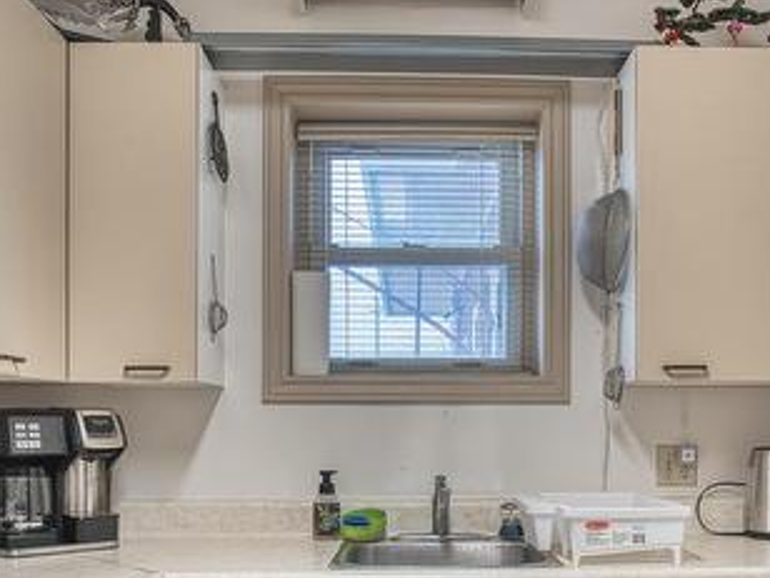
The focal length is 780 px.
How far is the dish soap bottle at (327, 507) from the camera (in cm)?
225.0
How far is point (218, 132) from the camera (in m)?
2.174
